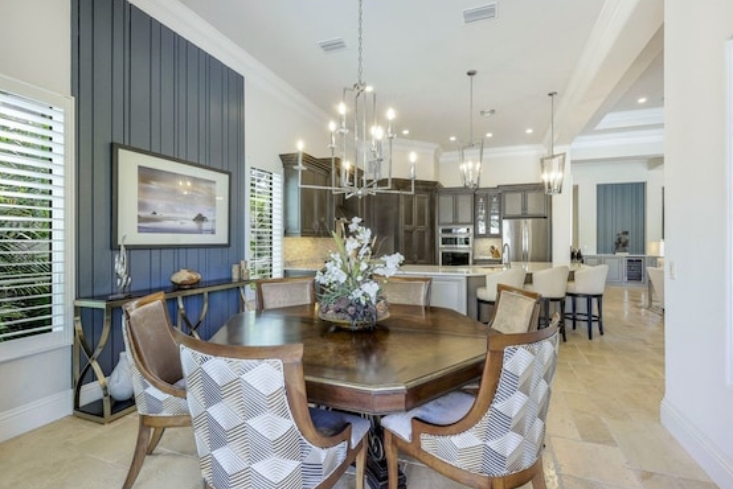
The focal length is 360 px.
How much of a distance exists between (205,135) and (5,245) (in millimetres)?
1976

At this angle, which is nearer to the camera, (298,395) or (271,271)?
(298,395)

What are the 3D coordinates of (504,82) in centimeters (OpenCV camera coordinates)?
(179, -210, 472)

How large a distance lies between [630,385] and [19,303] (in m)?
4.70

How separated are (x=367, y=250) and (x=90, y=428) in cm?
223

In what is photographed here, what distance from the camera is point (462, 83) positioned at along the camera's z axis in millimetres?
4762

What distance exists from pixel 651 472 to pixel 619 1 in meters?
3.37

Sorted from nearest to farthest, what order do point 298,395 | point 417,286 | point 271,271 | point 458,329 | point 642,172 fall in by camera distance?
point 298,395 → point 458,329 → point 417,286 → point 271,271 → point 642,172

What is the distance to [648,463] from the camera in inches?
81.3

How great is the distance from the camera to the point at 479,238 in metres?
7.79

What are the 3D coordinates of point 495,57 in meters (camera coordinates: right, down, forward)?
(1.44, -2.08, 4.06)

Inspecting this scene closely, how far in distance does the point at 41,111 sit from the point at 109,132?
430 mm

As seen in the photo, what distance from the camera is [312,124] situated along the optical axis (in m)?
5.83

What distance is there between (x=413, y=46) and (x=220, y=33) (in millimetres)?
2007

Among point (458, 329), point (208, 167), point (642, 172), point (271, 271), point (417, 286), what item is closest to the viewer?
point (458, 329)

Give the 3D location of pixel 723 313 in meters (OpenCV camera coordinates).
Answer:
(1.83, 0.36, 1.87)

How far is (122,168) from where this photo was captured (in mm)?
2907

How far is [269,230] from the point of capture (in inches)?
189

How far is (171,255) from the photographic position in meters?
3.41

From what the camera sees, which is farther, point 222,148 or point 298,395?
point 222,148

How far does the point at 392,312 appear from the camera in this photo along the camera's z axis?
8.49ft

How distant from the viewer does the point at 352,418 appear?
5.47 feet

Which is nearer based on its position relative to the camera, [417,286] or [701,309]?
[701,309]
